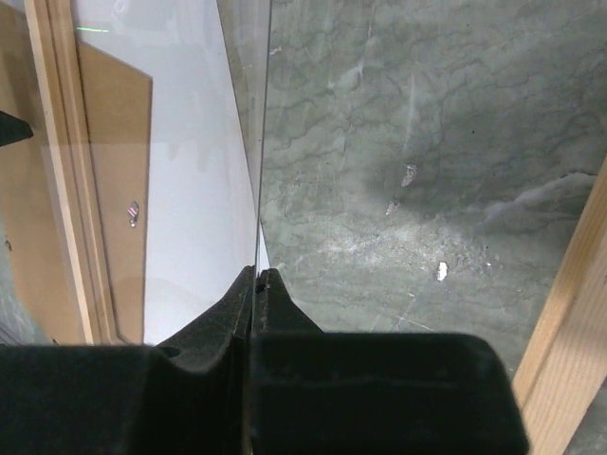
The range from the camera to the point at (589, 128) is 12.4 centimetres.
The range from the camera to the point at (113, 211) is 30.7 centimetres.
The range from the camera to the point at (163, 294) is 30.2 centimetres.
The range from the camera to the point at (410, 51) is 14.6 centimetres.
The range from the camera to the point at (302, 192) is 19.4 centimetres.
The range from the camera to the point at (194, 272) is 26.9 centimetres.
